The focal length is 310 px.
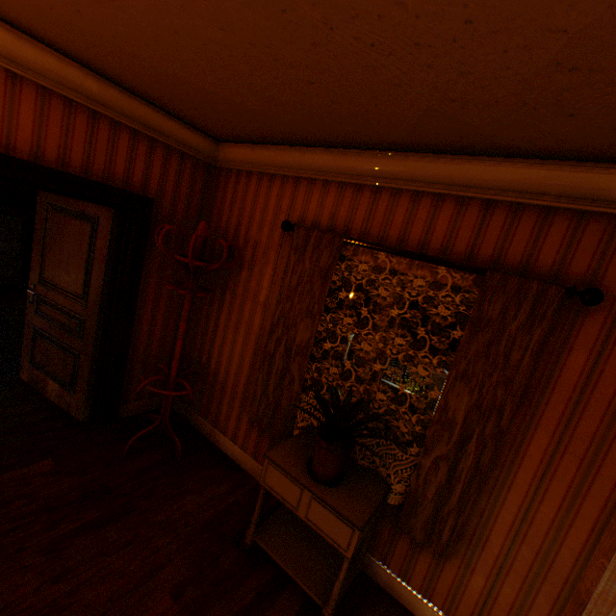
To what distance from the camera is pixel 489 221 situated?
201cm

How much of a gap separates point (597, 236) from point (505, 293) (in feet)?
1.79

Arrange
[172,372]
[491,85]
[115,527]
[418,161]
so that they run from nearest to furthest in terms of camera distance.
[491,85], [418,161], [115,527], [172,372]

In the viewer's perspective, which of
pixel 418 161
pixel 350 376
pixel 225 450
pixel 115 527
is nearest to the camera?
pixel 418 161

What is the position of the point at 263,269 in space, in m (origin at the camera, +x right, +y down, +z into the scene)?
(-0.45, -0.39, 3.09)

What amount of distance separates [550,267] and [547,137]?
72 cm

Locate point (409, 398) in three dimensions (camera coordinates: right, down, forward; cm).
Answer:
(534, 478, 1619)

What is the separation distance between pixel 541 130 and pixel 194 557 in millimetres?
3425

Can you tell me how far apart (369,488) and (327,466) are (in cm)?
37

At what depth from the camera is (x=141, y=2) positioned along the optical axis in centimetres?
136

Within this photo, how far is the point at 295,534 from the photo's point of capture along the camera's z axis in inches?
96.7

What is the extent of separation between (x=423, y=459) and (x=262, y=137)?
114 inches

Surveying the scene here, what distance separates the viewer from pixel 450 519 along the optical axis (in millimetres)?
2043

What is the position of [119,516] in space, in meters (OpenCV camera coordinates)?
(-1.47, 1.63, 2.40)

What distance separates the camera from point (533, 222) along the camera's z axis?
188 centimetres

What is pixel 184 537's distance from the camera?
2.38 m

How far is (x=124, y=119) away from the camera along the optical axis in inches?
102

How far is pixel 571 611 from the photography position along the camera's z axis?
98 centimetres

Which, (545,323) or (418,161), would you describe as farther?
(418,161)

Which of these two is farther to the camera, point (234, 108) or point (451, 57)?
point (234, 108)

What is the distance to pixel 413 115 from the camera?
169 cm

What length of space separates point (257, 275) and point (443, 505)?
243cm

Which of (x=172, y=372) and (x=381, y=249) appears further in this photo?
(x=172, y=372)
